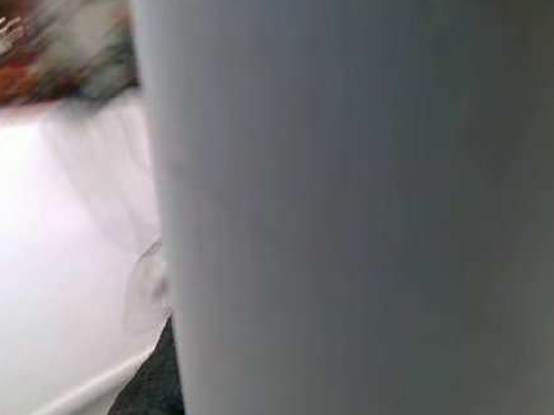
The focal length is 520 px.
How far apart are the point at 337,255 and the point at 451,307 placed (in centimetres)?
1.2

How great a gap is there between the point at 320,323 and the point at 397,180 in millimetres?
16

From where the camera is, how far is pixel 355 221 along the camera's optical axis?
46 millimetres

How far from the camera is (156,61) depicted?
5.3 centimetres

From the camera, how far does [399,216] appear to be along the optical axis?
45 mm

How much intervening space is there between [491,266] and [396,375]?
0.047 ft

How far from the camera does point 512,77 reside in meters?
0.041

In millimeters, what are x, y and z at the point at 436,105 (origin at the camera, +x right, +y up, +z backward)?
(13, 8, -42)

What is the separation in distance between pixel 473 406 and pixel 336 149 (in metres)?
0.029

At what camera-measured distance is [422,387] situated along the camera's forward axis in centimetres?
5.0

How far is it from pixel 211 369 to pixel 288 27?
0.039 meters

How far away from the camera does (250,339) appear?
5.4 centimetres

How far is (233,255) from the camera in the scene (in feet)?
0.172

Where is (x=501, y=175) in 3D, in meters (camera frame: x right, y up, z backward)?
(0.019, 0.003, -0.043)

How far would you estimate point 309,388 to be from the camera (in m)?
0.053

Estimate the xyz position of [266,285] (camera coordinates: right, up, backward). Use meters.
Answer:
(-0.001, -0.008, -0.051)

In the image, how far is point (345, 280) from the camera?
0.048 metres
